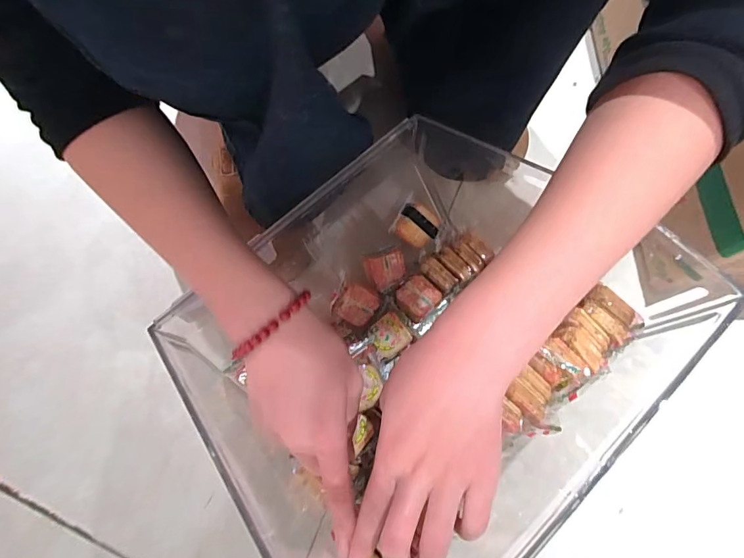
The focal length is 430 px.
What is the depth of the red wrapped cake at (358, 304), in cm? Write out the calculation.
Endpoints: (336, 294), (374, 313)
Physical span ≈ 4.5 cm
Span in the image = sqrt((374 - 336)^2 + (313 - 294)^2) = 42 px
Distance from the camera = focal length * physical span / span in the image = 430 * 4.5 / 42 = 46.1 cm
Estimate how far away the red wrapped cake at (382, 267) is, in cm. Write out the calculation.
Endpoints: (365, 275), (405, 260)
Physical span ≈ 4.5 cm
Span in the image = sqrt((405 - 365)^2 + (275 - 260)^2) = 43 px
Distance from the camera = focal length * physical span / span in the image = 430 * 4.5 / 43 = 45.0 cm
